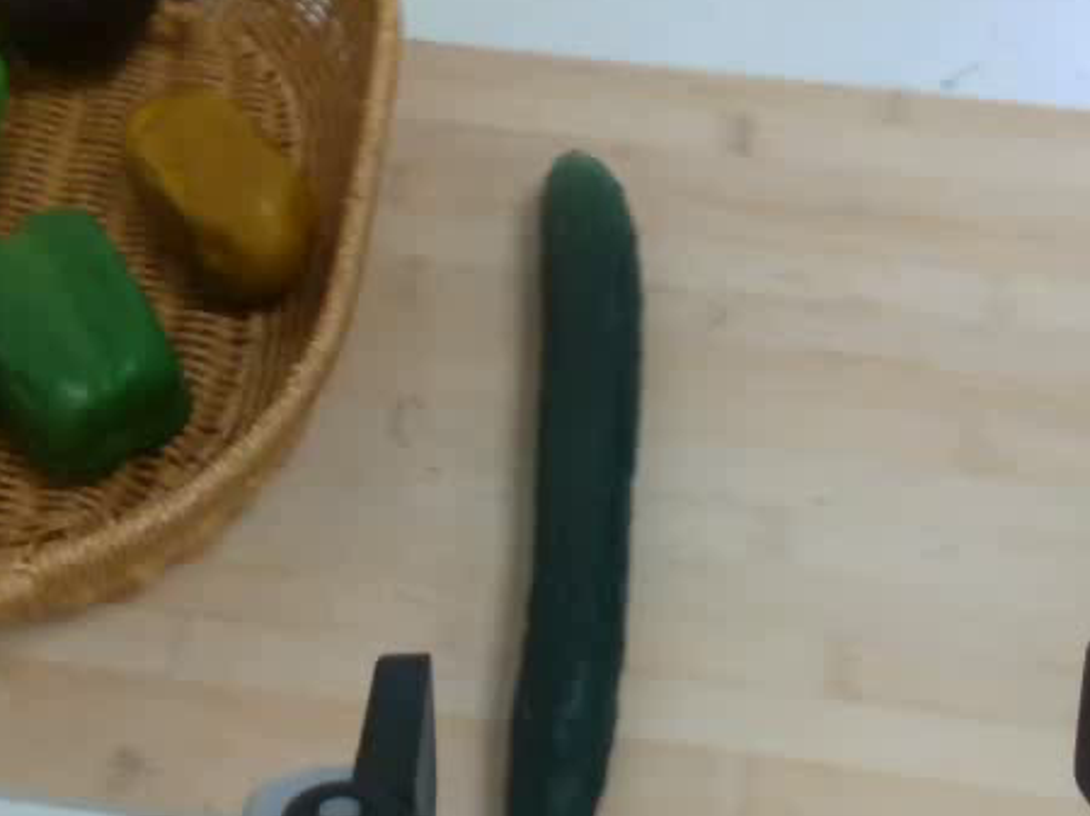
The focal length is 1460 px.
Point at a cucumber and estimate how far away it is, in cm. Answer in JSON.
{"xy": [592, 277], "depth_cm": 54.4}
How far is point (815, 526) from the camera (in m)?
0.537
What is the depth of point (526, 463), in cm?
54.7
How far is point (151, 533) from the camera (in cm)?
45.3
